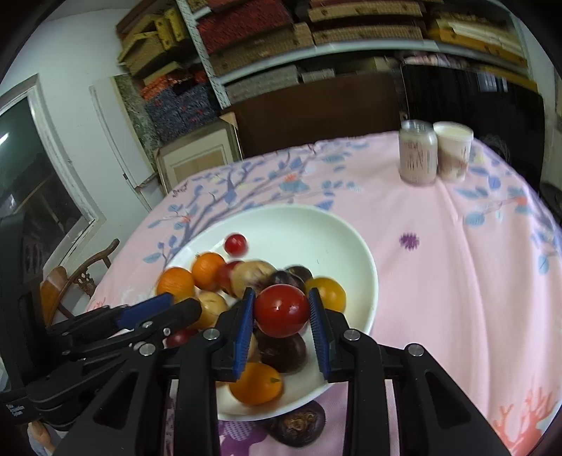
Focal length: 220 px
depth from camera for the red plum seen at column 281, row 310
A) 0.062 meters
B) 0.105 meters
B)
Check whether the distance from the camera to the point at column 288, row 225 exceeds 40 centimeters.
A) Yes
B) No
B)
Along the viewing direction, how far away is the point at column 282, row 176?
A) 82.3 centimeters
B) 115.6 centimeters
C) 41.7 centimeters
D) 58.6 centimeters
C)
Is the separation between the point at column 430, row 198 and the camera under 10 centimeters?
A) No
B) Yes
A)
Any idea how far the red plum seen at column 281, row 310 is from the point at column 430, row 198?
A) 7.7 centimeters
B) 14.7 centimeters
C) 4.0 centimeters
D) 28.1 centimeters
D)
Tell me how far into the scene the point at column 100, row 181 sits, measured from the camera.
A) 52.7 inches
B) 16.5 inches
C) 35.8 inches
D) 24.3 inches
C)
